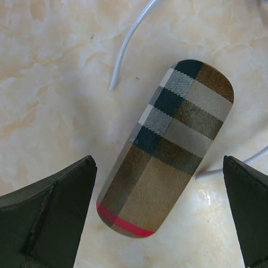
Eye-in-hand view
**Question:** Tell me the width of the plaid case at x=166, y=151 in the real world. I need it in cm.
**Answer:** 5.8 cm

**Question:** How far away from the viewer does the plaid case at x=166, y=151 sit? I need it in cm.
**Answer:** 16.5 cm

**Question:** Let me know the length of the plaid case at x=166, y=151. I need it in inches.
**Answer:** 6.1 in

